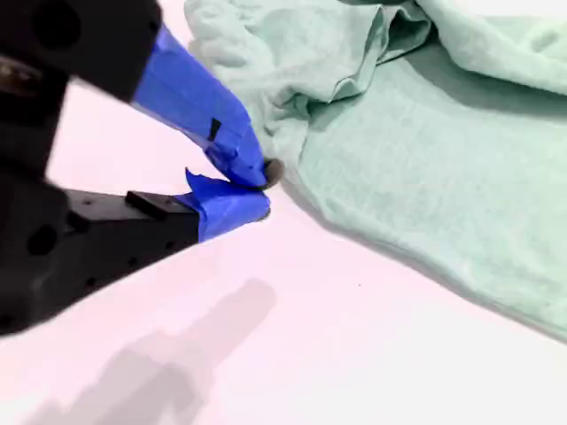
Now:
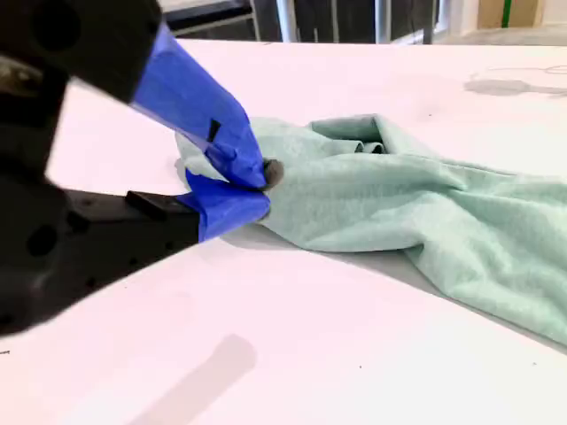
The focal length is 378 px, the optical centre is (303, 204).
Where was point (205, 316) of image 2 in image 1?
[214, 280]
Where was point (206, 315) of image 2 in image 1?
[214, 279]
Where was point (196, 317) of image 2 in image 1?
[205, 280]
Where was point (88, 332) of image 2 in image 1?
[115, 292]
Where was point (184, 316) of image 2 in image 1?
[195, 279]
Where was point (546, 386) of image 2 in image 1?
[495, 349]
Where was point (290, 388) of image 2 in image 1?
[286, 345]
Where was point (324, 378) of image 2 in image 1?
[314, 338]
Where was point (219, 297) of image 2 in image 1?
[224, 261]
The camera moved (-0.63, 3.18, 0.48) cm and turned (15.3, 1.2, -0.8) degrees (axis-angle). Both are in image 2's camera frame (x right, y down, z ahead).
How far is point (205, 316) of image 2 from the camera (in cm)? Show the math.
In image 1: (214, 280)
Lens distortion: too large to triangulate
Depth by eye ≈ 14.6 cm
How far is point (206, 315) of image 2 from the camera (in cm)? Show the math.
In image 1: (214, 279)
Lens distortion: too large to triangulate
Depth by eye ≈ 14.7 cm
